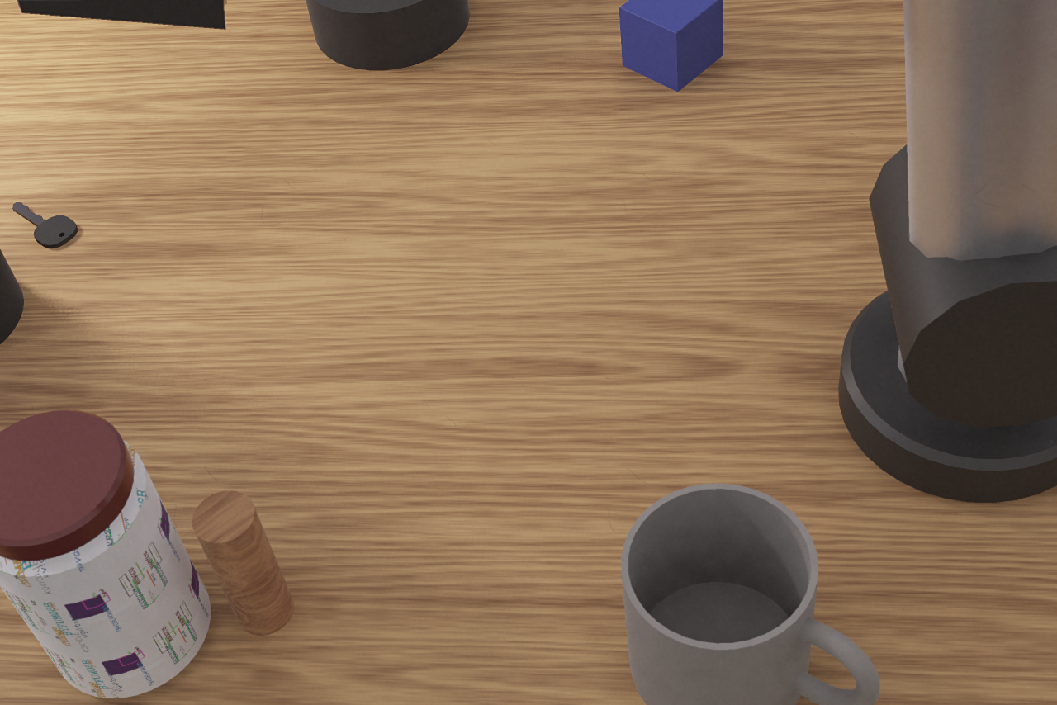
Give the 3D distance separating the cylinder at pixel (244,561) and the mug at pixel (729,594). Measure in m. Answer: 0.232 m
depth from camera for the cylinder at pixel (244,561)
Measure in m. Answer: 0.664 m
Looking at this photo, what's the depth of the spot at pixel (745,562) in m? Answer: 0.682 m
